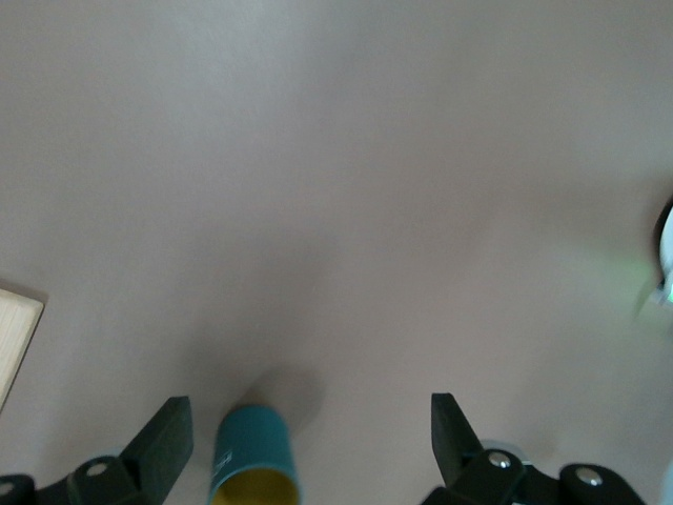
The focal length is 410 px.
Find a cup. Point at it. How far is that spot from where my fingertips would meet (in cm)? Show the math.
Where the fingertips would meet: at (312, 402), depth ≈ 16.4 cm
Cup: at (253, 461), depth ≈ 32.3 cm
Forward = object depth - fingertip depth = 32.3 - 16.4 = 15.9 cm
Right of the fingertips ≈ -5.7 cm
Down from the fingertips ≈ 10.6 cm
Distance = sqrt(forward^2 + right^2 + down^2) = sqrt(15.9^2 + (-5.7)^2 + 10.6^2) = 19.9 cm
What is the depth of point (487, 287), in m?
0.46
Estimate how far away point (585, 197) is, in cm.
47.1
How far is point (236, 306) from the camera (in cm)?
39.7
